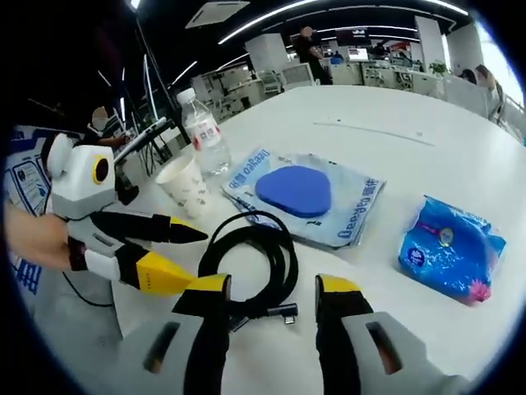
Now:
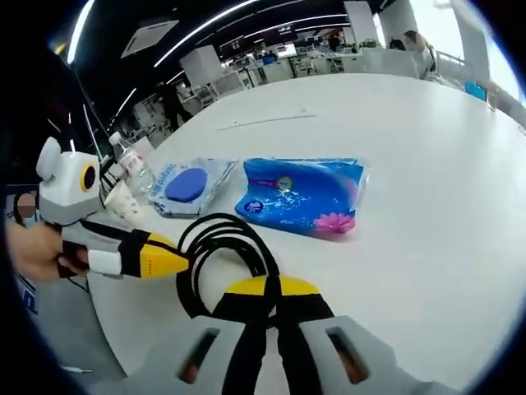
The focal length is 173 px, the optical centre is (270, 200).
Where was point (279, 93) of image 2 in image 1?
[374, 100]
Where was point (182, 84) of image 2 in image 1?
[244, 66]
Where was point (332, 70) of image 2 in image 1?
[398, 85]
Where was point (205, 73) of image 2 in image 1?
[270, 60]
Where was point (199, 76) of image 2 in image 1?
[263, 62]
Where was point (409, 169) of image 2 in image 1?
out of view
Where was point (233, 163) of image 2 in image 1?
[379, 183]
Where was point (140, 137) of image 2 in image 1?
hidden
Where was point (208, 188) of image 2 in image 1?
[340, 205]
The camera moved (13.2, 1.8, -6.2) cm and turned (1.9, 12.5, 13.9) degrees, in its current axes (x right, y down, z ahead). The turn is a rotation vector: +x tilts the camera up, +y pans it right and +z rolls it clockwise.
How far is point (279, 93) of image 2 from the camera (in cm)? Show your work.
Same point in image 1: (374, 100)
Lens distortion: too large to triangulate
Estimated depth ≈ 57.7 cm
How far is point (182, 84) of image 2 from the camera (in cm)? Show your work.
Same point in image 1: (244, 66)
Lens distortion: too large to triangulate
Estimated depth ≈ 393.0 cm
